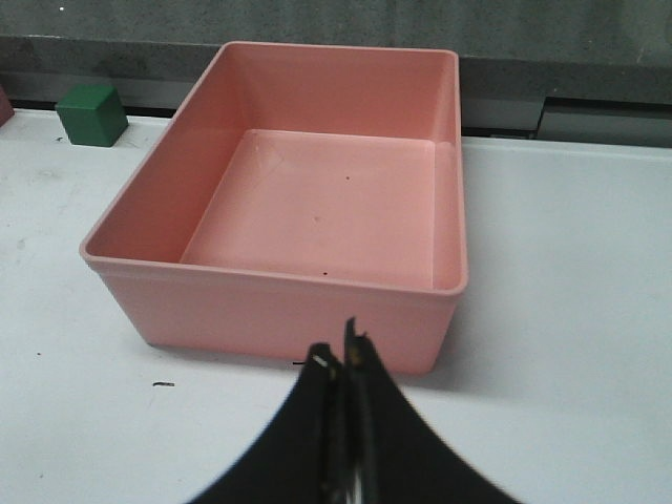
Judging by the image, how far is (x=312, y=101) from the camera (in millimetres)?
565

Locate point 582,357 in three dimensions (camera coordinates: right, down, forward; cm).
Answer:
(18.2, 8.6, 38.1)

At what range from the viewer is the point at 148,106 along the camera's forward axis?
0.637 m

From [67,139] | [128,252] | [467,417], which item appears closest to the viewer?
[467,417]

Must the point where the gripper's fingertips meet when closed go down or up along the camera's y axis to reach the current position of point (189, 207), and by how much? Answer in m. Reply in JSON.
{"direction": "up", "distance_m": 0.061}

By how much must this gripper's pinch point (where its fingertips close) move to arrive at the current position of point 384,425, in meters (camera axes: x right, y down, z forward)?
(0.005, -0.004, -0.038)

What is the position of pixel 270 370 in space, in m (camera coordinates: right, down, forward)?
(-0.046, 0.095, 0.378)

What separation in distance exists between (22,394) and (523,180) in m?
0.474

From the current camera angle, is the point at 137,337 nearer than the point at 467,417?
No

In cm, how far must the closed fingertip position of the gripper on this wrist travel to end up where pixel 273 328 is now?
23.9

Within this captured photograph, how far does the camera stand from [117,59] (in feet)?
1.960

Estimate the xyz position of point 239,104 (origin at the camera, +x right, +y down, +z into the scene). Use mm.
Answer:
(-102, -149, 570)

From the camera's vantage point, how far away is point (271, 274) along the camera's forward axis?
307 millimetres

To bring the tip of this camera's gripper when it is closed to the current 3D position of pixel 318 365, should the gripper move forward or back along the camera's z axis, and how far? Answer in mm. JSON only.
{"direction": "back", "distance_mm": 17}

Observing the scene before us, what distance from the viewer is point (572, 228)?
0.477 m

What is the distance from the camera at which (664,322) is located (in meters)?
0.402

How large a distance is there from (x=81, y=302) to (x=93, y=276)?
1.12 inches

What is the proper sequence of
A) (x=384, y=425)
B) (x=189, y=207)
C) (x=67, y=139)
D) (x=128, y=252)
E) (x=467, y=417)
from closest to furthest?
(x=384, y=425) → (x=467, y=417) → (x=128, y=252) → (x=189, y=207) → (x=67, y=139)

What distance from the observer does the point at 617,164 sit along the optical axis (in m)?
0.543

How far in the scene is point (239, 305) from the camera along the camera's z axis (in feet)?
1.097

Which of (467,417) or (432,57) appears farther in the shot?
(432,57)

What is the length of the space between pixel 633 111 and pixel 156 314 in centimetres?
51.5

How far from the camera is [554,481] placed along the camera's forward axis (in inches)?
12.60

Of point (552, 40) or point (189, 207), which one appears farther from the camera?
point (552, 40)

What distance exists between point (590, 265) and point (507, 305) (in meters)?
0.091

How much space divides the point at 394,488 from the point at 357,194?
0.457m

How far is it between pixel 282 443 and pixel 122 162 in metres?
0.546
